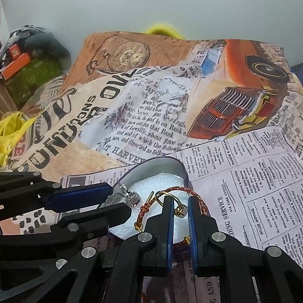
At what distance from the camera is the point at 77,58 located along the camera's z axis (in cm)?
58.0

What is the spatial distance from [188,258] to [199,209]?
65mm

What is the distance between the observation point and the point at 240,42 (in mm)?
497

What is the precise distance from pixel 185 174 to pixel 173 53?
0.531 m

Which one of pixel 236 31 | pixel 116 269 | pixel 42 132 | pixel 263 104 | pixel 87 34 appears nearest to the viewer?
pixel 116 269

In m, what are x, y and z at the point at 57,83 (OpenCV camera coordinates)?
(-0.569, -0.400, 0.916)

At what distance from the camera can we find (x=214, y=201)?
0.166m

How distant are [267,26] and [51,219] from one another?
145.0 centimetres

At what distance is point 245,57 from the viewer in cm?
44.9

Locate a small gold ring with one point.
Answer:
[180,210]

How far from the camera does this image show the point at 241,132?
21.8 cm

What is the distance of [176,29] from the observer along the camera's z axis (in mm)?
1074

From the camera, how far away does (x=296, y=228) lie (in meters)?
0.116

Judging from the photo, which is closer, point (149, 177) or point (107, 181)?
point (149, 177)

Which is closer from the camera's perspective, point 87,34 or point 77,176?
point 77,176

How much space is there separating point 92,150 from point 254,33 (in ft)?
4.300

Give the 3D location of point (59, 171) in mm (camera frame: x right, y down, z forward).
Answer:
(-130, 26, 228)

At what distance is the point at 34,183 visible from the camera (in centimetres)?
13.0
